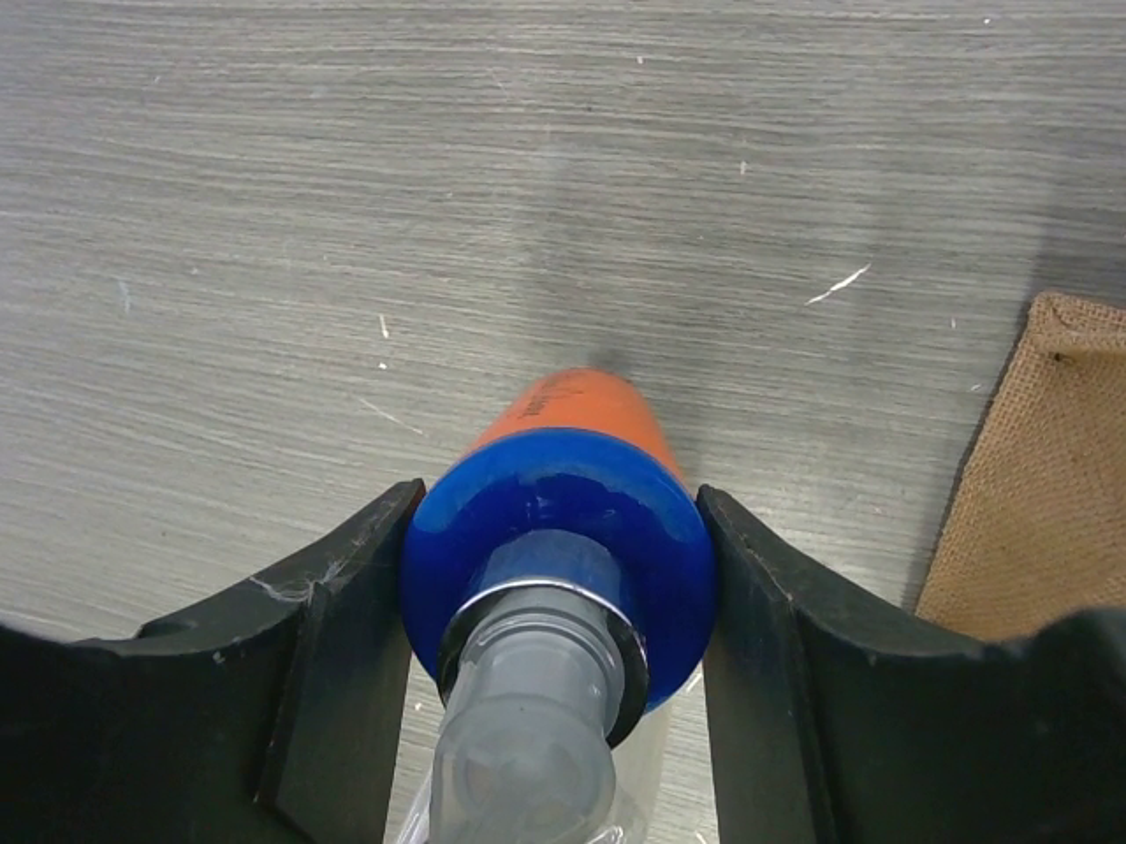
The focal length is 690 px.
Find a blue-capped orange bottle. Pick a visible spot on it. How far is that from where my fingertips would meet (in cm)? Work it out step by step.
Where the fingertips would meet: pixel (552, 503), depth ≈ 14.9 cm
Blue-capped orange bottle: pixel (556, 584), depth ≈ 9.9 cm
Forward = object depth - fingertip depth = 9.9 - 14.9 = -5.0 cm
Right of the fingertips ≈ 0.1 cm
Down from the fingertips ≈ 0.6 cm
Total distance = sqrt(forward^2 + right^2 + down^2) = sqrt((-5.0)^2 + 0.1^2 + 0.6^2) = 5.0 cm
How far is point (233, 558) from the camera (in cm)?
34.7
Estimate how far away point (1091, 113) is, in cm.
22.3
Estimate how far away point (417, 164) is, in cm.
28.4
